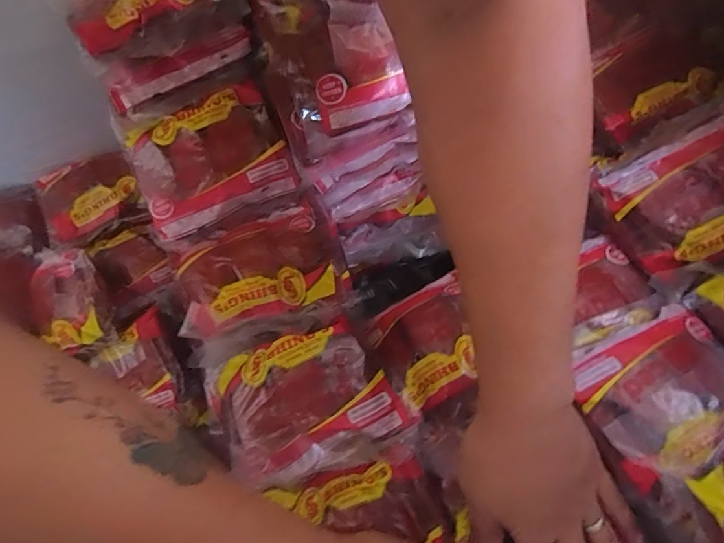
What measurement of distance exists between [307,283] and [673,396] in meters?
0.267

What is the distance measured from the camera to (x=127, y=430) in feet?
0.685

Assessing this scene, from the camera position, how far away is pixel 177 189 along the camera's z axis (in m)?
0.375

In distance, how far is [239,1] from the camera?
351 millimetres

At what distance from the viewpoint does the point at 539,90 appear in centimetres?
18.9

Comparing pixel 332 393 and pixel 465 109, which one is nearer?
pixel 465 109

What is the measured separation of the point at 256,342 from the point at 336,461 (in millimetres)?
109

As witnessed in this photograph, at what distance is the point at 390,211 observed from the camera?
0.489 meters

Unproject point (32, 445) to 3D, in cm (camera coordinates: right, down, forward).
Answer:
(-13.8, 7.3, 19.2)

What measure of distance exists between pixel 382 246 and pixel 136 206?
26.4cm

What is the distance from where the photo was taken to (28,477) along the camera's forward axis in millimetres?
190

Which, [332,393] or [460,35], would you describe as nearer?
[460,35]

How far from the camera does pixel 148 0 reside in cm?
34.4

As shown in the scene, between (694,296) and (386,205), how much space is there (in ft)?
0.883

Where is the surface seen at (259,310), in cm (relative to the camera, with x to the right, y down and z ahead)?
(-7.9, 3.1, 35.4)

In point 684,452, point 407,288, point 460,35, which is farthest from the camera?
point 407,288

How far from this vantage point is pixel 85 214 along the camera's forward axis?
1.562 feet

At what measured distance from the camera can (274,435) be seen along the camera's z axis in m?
0.321

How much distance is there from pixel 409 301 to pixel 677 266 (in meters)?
0.209

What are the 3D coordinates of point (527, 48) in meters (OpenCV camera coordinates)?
(0.066, -0.089, 0.185)

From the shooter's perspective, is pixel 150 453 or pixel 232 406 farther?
pixel 232 406

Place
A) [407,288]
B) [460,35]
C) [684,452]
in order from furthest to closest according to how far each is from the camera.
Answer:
[407,288] → [684,452] → [460,35]

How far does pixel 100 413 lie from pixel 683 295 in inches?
15.35
